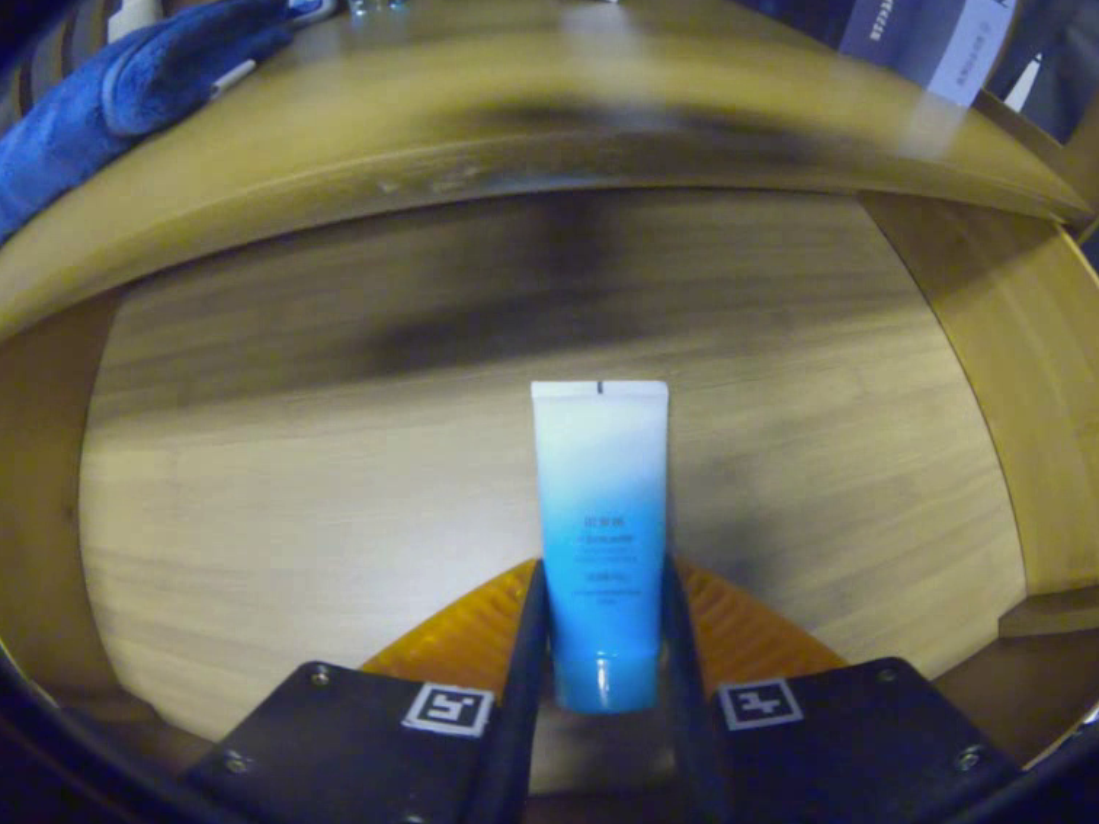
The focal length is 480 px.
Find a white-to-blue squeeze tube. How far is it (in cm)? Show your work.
Position in the image: (599, 532)
Endpoints: (542, 548), (667, 546)
Size in pixels = sqrt((667 - 542)^2 + (548 - 546)^2) = 125 px
True size ≈ 3.6 cm
Distance from the camera = focal length * true size / size in pixels = 480 * 3.6 / 125 = 13.8 cm
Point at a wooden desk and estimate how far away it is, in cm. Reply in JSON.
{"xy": [480, 122], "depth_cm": 8.3}
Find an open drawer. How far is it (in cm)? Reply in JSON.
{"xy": [319, 489], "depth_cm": 16.0}
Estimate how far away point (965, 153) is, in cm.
11.1
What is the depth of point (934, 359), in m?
0.21
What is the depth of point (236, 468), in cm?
15.8
